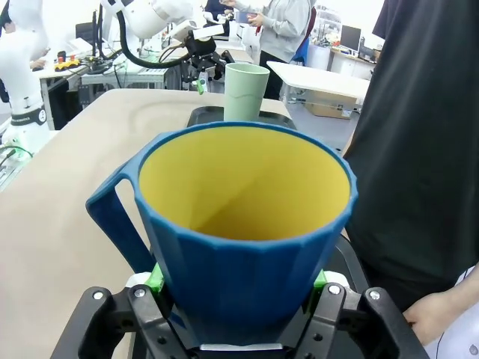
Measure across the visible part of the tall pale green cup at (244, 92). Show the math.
Actual span ~ 7.9 cm
Endpoints: (224, 91), (264, 94)
Span in the image = sqrt((264 - 224)**2 + (94 - 91)**2) = 40 px
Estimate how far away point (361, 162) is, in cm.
45.0
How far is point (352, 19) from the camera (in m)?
3.772
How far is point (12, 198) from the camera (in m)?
0.355
